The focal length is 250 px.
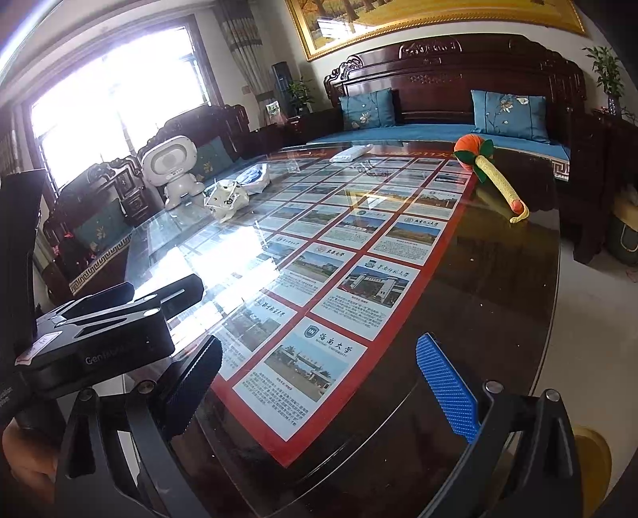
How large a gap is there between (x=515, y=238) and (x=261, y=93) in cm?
266.2

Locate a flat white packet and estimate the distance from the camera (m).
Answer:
(352,152), 0.652 m

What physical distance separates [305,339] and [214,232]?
0.377m

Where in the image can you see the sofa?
(459,80)

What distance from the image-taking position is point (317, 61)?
1.733 meters

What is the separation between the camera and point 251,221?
467 millimetres

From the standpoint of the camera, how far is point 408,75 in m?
1.251

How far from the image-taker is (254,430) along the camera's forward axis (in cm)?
14.8

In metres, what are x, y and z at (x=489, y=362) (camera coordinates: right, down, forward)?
(0.125, 0.070, 0.137)

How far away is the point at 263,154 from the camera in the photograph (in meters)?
1.738

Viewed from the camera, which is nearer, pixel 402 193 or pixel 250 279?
pixel 250 279

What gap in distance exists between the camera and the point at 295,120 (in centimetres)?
166.1

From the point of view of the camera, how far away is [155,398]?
6.3 cm

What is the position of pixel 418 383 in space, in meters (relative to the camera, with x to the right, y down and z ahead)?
(0.070, 0.081, 0.147)

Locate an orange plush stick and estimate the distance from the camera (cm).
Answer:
(489, 173), 31.7 cm

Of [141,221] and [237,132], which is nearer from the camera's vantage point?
[141,221]

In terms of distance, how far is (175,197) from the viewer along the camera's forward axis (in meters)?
0.912

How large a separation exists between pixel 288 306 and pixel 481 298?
0.189 m

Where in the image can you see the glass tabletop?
(491, 287)

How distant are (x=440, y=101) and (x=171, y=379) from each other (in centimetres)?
186.4

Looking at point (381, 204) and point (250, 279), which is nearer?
point (250, 279)

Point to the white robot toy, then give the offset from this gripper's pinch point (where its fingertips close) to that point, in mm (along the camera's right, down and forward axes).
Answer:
(172, 172), offset (-618, -442, 728)
